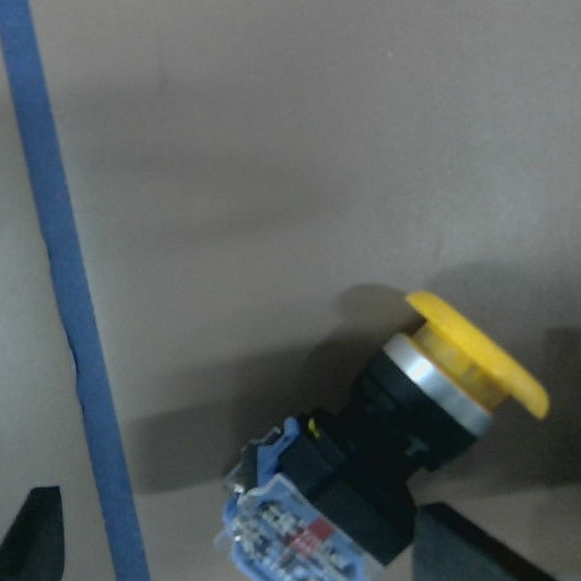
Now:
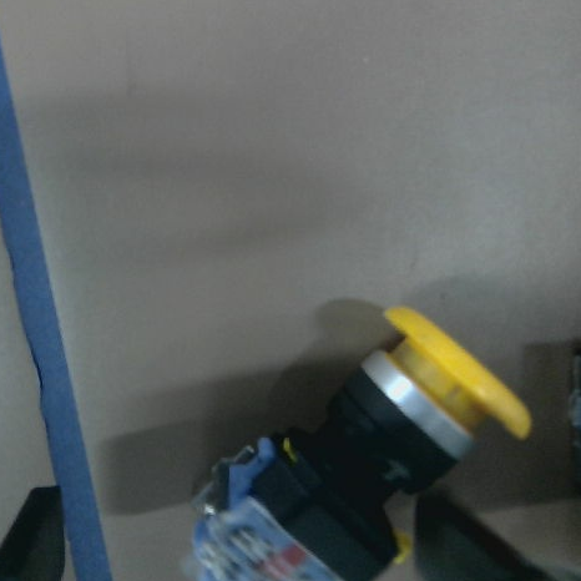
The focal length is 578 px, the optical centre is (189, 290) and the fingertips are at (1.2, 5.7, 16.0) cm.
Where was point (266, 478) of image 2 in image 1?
[292, 455]
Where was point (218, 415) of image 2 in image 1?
[247, 395]
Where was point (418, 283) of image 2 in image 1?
[441, 270]
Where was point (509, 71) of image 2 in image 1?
[530, 64]
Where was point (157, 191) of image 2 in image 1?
[187, 182]
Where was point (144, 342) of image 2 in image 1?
[175, 326]
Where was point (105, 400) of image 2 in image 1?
[138, 383]
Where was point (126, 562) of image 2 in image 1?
[159, 539]
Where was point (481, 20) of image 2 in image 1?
[502, 14]
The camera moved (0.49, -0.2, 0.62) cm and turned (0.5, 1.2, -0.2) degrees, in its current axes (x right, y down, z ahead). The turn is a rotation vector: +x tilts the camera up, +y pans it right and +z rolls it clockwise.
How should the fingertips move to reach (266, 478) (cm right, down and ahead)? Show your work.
Match in image 1: (292, 455)
Lens distortion: small
With the camera's turn undone = (292, 455) rotated by (-0.5, -1.2, 0.2) degrees = (279, 460)
Parallax in y = 460 - 478 = -18 px
Pixels from centre = 460 - 290 = 170 px
Depth = (focal length × move down - pixels from centre × move ahead) / parallax = (578 × (-0.2) - 170 × 0.62) / (-18) = (-115.6 - 105.4) / (-18) = -221 / (-18) = 12.3 cm
Right of the camera = (x - centre x) × depth / focal length = (266 - 189) × 12.3 / 578 = 1.6 cm
Down from the camera = (y - centre y) × depth / focal length = (478 - 290) × 12.3 / 578 = 4.0 cm
From the fingertips = (right, down, depth) - fingertips = (1.6, 4.0, 12.3) - (1.2, 5.7, 16.0) = (0.4, -1.7, -3.7) cm
Would closing now pinch that exact spot? no
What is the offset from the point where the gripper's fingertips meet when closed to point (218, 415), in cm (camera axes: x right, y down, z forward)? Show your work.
Match in image 1: (247, 395)
Lens distortion: small
With the camera's turn undone = (247, 395) rotated by (-0.5, -1.2, 0.2) degrees = (235, 400)
Parallax in x = 235 - 218 = 17 px
Pixels from centre = 235 - 189 = 46 px
Depth = (focal length × move right - pixels from centre × move ahead) / parallax = (578 × 0.49 - 46 × 0.62) / 17 = (283.22 - 28.52) / 17 = 254.7 / 17 = 15.0 cm
Right of the camera = (x - centre x) × depth / focal length = (218 - 189) × 15.0 / 578 = 0.8 cm
Down from the camera = (y - centre y) × depth / focal length = (415 - 290) × 15.0 / 578 = 3.2 cm
From the fingertips = (right, down, depth) - fingertips = (0.8, 3.2, 15.0) - (1.2, 5.7, 16.0) = (-0.4, -2.5, -1.0) cm
Would closing now pinch that exact spot? no
